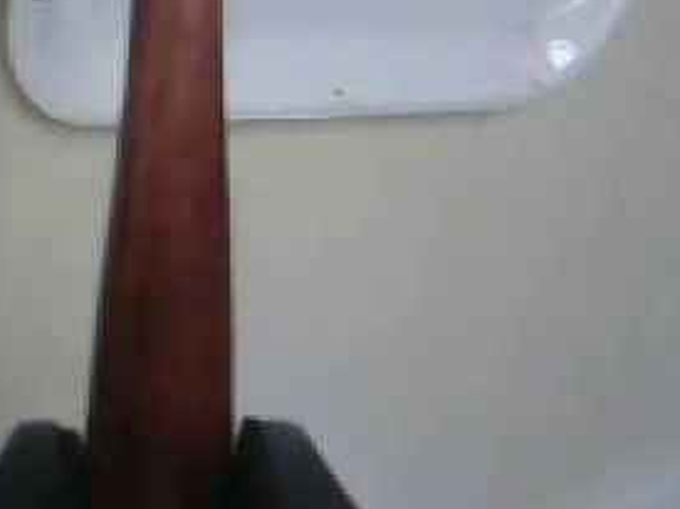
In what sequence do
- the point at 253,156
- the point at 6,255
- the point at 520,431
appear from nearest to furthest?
the point at 6,255, the point at 253,156, the point at 520,431

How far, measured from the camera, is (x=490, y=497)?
59.8 centimetres

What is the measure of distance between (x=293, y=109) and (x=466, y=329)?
181 millimetres

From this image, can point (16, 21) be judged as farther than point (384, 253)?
No

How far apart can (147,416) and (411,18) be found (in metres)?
0.24

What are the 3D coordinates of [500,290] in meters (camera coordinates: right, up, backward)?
(0.058, -0.013, -0.462)

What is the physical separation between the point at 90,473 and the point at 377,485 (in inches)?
16.57

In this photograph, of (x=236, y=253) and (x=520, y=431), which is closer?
(x=236, y=253)

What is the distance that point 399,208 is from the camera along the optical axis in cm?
38.7

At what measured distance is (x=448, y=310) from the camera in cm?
45.2

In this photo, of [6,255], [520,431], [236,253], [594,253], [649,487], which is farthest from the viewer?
[649,487]

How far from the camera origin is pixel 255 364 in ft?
1.32

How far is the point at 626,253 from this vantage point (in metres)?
0.50

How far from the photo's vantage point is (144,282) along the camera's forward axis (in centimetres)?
10.5

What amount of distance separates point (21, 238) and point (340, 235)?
11.3 centimetres

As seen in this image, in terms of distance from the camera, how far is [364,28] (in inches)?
12.48

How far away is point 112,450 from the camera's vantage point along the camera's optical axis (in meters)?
0.10

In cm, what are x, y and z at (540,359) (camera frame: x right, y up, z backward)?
(8.1, -4.3, -52.4)

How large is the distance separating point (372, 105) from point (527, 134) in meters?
0.09

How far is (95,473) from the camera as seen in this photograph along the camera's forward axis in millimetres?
106

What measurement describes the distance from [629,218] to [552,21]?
14.0 cm

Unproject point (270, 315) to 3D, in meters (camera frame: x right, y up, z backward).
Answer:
(-0.022, -0.019, -0.386)

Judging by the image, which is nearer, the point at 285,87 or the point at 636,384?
the point at 285,87
